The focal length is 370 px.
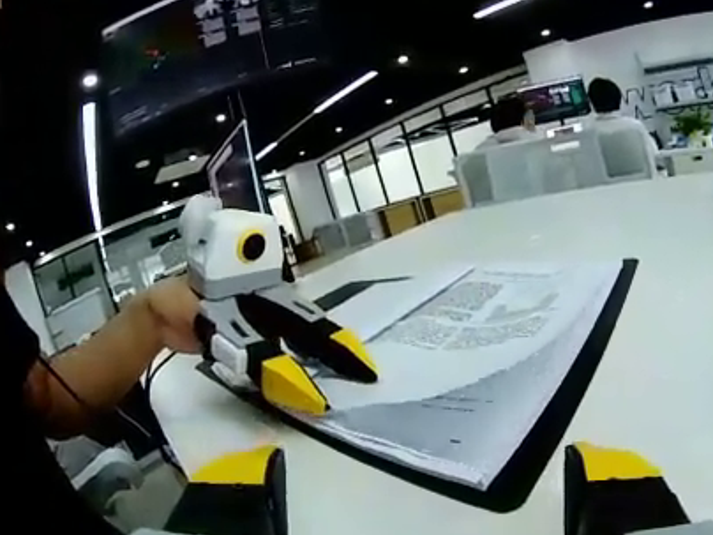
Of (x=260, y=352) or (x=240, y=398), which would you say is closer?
(x=260, y=352)

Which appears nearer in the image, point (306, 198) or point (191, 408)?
point (191, 408)

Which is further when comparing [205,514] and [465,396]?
[465,396]

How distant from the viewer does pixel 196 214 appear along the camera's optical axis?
0.908ft

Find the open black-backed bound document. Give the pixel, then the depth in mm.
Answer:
(465, 350), 255 mm

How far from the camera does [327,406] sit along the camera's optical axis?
0.219 meters

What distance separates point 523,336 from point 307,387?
0.155 m

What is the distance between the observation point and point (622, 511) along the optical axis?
0.053m

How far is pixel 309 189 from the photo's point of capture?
19.560 feet

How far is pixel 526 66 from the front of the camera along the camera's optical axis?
173.90 inches

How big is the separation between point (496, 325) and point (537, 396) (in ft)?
0.353

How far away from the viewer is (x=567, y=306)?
0.262 m

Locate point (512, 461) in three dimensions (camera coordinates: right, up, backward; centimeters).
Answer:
(6.7, -8.7, -13.9)

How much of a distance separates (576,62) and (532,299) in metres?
5.287

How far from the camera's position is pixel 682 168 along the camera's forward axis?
5.731ft

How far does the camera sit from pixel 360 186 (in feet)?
19.425

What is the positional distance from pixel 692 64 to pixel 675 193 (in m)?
4.646

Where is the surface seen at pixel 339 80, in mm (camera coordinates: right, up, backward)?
(-310, 2493, -4533)
